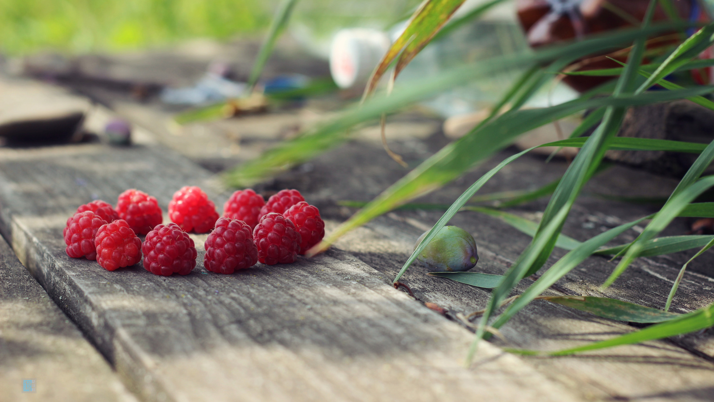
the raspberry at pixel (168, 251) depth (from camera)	27.4 centimeters
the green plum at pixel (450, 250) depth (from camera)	28.7 centimeters
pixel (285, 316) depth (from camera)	24.6 centimeters
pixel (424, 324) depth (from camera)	24.4 centimeters
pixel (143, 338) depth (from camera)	23.0 centimeters
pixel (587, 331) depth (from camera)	25.0 centimeters
